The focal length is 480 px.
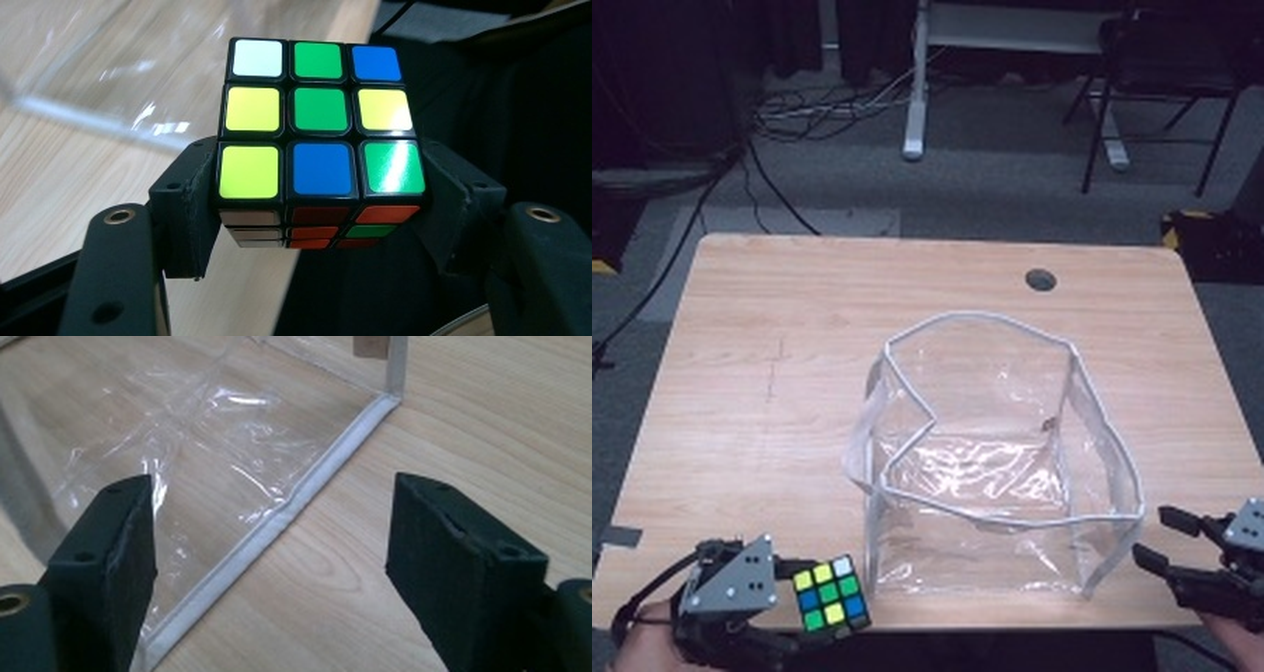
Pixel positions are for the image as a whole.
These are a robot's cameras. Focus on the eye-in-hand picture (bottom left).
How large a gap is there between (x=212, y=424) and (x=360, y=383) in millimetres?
96

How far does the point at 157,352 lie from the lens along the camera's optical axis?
307 millimetres

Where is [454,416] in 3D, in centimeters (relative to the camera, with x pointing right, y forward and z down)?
(8.9, 28.3, -5.1)

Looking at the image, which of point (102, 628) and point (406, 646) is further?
point (406, 646)

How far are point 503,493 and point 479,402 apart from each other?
0.066 metres

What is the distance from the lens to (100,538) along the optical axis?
7.2 centimetres

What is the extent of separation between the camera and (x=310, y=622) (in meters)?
0.203

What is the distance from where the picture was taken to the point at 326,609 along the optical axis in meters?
0.208

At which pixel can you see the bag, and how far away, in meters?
[206,420], 0.270 meters

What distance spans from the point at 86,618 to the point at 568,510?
0.241 m

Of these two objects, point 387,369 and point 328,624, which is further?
point 387,369

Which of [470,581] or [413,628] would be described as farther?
[413,628]

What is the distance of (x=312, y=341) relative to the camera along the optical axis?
1.053ft

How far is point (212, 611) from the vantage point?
0.202 meters

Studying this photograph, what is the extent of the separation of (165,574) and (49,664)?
16.2 cm

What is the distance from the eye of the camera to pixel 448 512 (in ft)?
0.285

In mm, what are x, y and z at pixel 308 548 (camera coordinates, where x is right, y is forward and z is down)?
(5, 225, 20)

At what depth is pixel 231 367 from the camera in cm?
30.0
